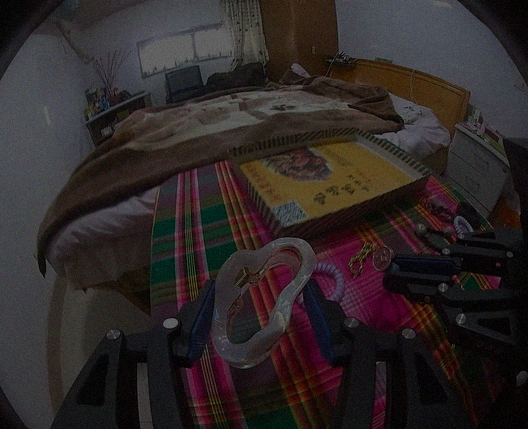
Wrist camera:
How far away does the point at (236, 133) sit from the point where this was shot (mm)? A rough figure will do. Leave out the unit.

629

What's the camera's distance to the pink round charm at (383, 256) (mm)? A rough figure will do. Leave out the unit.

136

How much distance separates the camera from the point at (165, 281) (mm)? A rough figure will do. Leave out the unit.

209

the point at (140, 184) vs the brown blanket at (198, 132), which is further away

brown blanket at (198, 132)

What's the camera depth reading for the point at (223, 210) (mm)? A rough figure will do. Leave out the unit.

284

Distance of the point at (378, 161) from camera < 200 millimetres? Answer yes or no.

No.

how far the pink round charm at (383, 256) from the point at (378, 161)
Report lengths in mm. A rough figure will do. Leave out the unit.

319

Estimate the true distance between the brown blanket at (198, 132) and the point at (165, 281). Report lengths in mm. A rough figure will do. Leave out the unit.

627

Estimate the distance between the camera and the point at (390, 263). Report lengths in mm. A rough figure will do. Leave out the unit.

130

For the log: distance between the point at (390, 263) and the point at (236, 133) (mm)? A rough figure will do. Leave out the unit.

641

